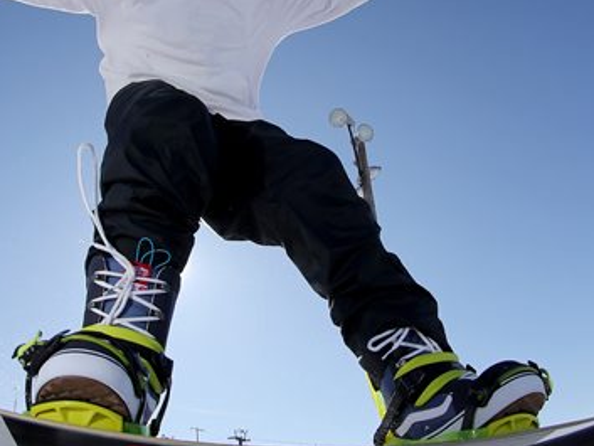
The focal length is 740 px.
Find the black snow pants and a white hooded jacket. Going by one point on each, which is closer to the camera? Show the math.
Black snow pants: pixel (254, 206), depth ≈ 173.7 cm
White hooded jacket: pixel (184, 0), depth ≈ 192.8 cm
Depths: 173.7 < 192.8
Answer: black snow pants
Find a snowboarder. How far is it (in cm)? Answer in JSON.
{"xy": [224, 153], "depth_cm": 178.7}
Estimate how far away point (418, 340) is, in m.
1.46
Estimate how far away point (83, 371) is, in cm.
126.6
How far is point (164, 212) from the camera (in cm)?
157.1
